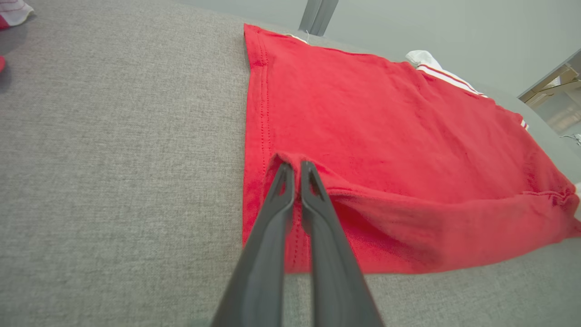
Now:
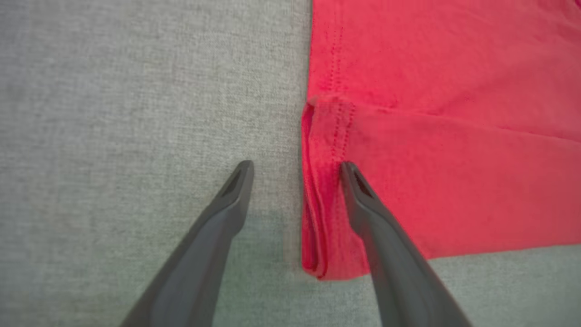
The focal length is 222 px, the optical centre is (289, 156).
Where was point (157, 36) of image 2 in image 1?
[62, 280]
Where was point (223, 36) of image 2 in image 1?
[136, 263]
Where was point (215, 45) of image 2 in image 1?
[127, 277]
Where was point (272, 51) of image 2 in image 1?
[190, 268]
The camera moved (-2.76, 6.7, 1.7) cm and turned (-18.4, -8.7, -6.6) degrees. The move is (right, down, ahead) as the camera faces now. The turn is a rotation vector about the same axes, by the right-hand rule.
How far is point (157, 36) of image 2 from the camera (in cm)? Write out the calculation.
Same point in image 1: (62, 280)
Lens distortion: too large to triangulate
Depth ≈ 10.3 cm
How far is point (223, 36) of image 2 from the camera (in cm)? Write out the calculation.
Same point in image 1: (136, 263)
Lens distortion: small
Without the rotation = (136, 263) rotated by (18.4, 8.7, 6.6) degrees = (185, 166)
Parallax in y = 166 − 36 = 130 px
Pixels from centre = 166 − 156 = 10 px
Depth = (focal length × move down − pixels from centre × move ahead) ÷ parallax = (222 × 6.7 − 10 × 1.7) ÷ 130 = (1487.4 − 17) ÷ 130 = 1470.4 ÷ 130 = 11.3 cm
